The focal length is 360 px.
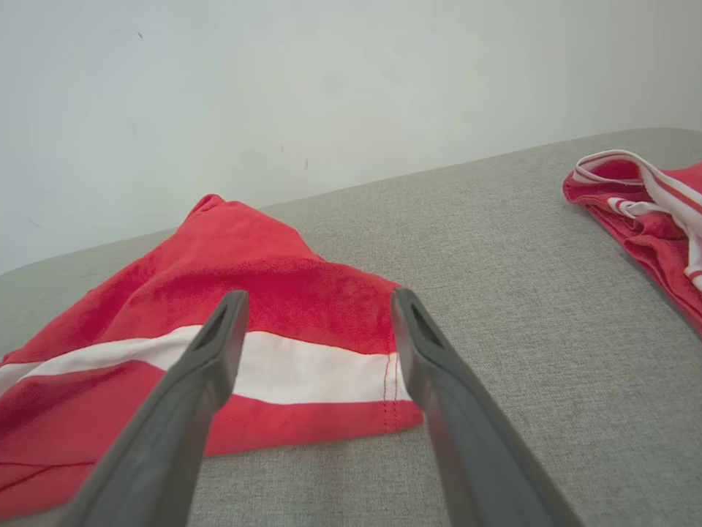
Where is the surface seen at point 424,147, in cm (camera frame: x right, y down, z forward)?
(11.7, -18.7, 60.5)

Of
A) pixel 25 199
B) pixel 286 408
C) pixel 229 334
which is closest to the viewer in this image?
pixel 229 334

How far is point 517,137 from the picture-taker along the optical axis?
1.941ft

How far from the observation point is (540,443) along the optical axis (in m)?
0.156

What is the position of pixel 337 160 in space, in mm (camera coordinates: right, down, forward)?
(-24, -172, 619)

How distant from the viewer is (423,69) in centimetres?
55.0

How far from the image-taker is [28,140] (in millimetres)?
609

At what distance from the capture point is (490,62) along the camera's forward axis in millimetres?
543

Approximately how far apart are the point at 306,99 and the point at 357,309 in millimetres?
471

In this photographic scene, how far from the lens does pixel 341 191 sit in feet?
1.446

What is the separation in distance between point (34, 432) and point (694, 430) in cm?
32.7

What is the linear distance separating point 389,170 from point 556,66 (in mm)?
273

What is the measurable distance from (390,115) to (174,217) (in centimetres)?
43.1

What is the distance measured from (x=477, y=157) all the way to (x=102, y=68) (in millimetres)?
609

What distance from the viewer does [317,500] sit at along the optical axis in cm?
15.4

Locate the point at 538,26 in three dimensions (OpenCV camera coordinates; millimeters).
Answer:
(255, -322, 520)

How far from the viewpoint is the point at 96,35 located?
531 mm

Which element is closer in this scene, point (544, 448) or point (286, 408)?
point (544, 448)

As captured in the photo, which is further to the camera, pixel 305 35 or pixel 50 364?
pixel 305 35

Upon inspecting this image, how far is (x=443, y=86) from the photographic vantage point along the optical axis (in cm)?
56.0

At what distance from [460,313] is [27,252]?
3.009 feet

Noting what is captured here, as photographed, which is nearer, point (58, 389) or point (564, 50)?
point (58, 389)

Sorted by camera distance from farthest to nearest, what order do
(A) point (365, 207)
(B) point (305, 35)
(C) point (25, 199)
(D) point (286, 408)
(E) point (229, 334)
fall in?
1. (C) point (25, 199)
2. (B) point (305, 35)
3. (A) point (365, 207)
4. (D) point (286, 408)
5. (E) point (229, 334)
